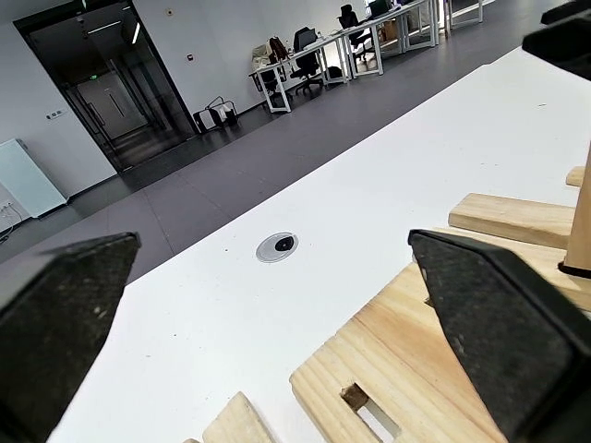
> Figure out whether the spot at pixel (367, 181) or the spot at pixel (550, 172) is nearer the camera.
the spot at pixel (550, 172)
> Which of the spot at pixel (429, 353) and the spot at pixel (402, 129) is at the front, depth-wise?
the spot at pixel (429, 353)
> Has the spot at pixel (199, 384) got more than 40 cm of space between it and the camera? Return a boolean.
false
